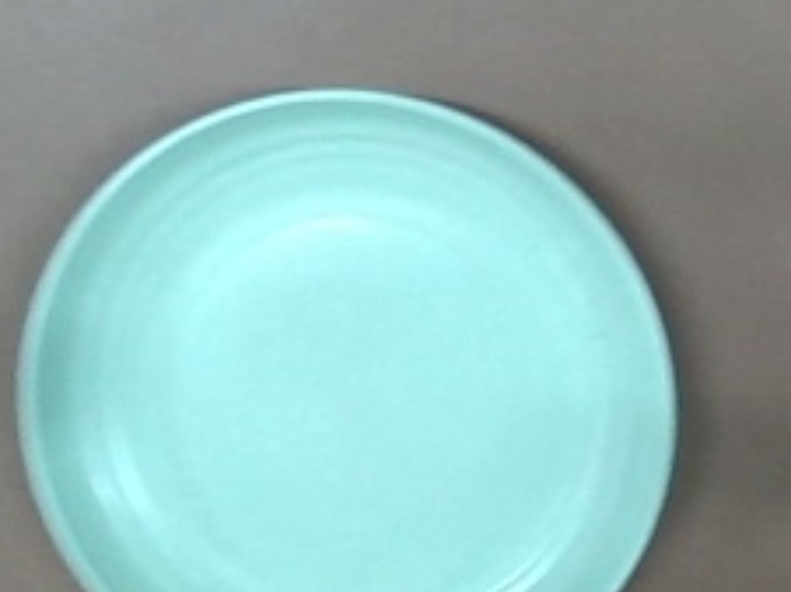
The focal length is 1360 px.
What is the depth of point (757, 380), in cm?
42.7
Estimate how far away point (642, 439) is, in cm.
41.4
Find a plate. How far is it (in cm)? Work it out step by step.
Position in the image: (351, 369)
Opposite edges: (19, 406), (673, 406)
Span in the image = 673 - 19 = 654 px
Physical span ≈ 19.9 cm
Depth = focal length · physical span / span in the image = 1360 · 19.9 / 654 = 41.4 cm
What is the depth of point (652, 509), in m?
0.41
